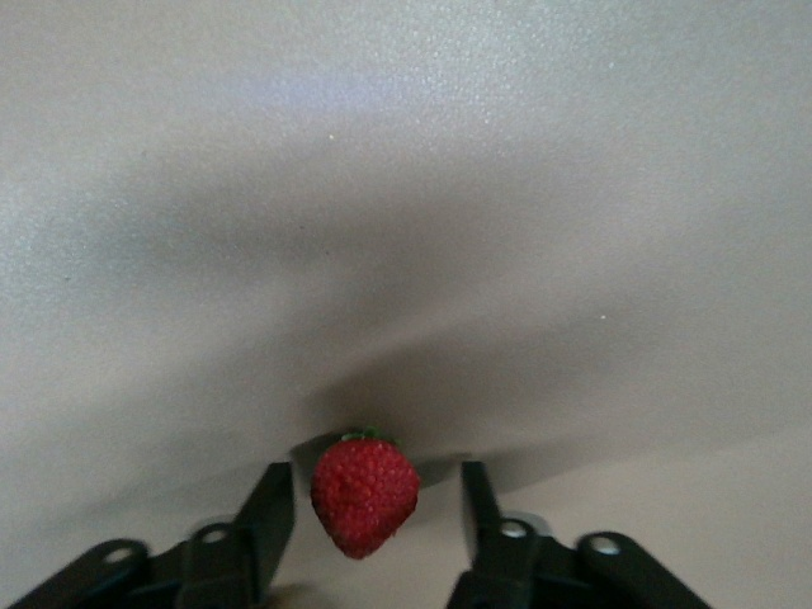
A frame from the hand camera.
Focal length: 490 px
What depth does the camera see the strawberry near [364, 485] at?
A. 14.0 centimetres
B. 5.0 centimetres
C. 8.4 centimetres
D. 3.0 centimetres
A
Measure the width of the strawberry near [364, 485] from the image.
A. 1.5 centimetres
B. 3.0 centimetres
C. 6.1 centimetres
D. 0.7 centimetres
B
